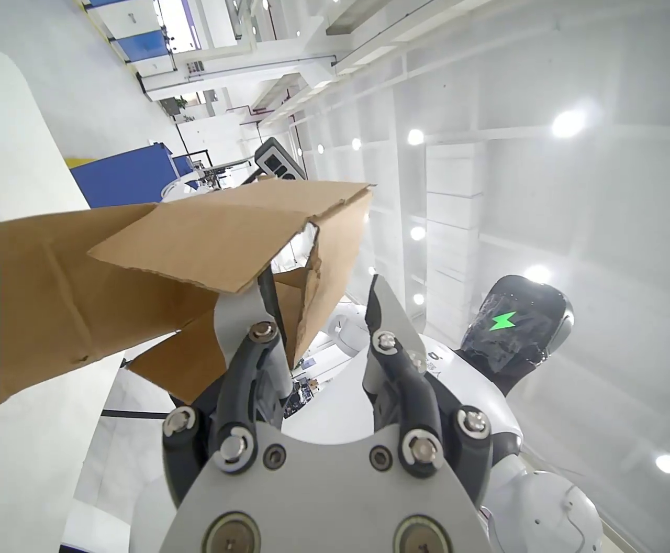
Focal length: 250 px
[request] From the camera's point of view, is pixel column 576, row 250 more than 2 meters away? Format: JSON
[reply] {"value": true}
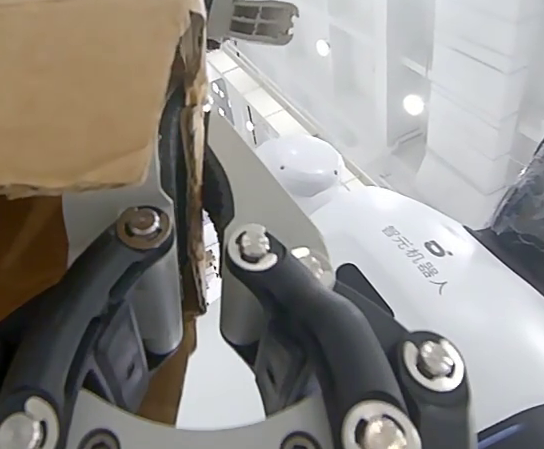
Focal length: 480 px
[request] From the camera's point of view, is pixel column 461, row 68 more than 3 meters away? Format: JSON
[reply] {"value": true}
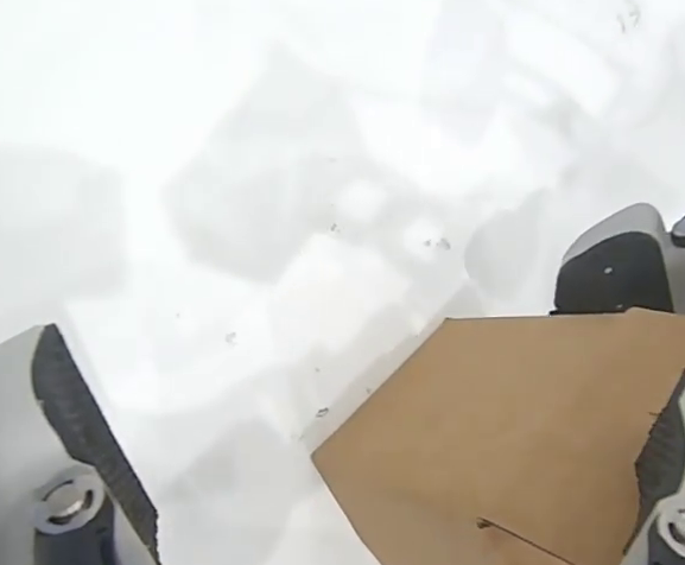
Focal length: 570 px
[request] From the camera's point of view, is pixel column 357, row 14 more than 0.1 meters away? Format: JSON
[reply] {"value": true}
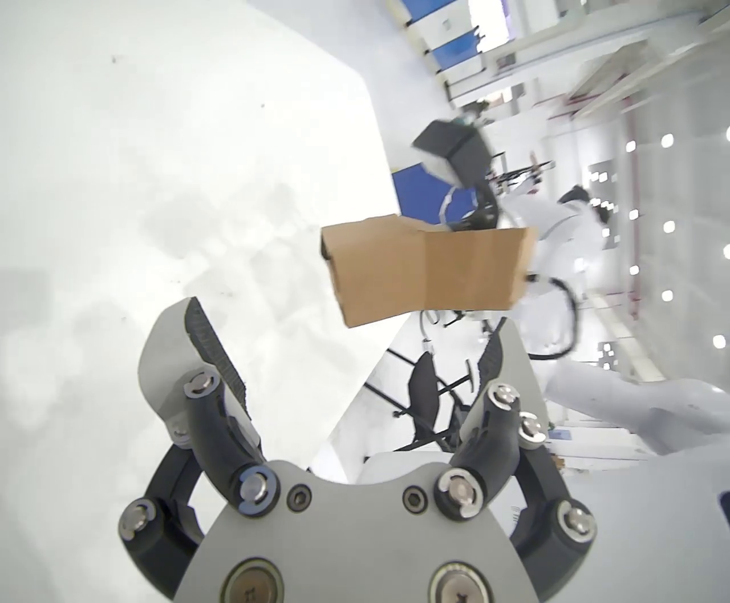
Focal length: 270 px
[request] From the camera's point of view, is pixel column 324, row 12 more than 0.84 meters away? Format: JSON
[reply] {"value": true}
